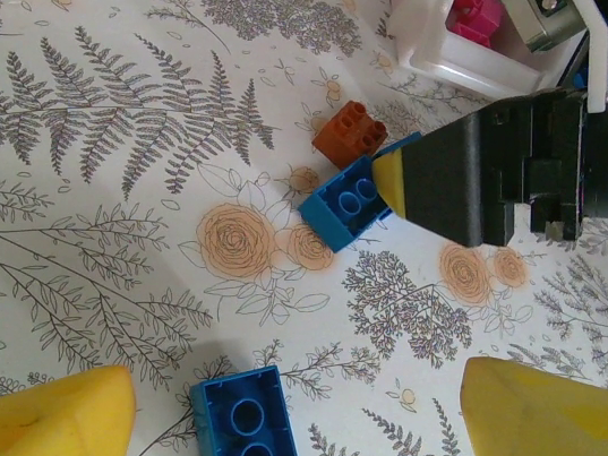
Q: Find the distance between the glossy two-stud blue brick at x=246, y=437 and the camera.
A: about 16.5 centimeters
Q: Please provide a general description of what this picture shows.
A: The picture shows blue and orange-brown toy bricks on a surface with a botanical print, with a black and yellow gripper by one blue brick, a white container holding pink pieces, and yellow fingertips at the lower edge.
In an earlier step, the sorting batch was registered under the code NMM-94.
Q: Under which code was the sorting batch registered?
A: The sorting batch was registered under the code NMM-94.
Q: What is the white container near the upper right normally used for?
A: Holding small items.
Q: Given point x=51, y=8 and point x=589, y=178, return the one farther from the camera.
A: point x=51, y=8
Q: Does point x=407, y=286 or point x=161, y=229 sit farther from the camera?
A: point x=407, y=286
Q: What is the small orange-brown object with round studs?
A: It is a toy building brick.
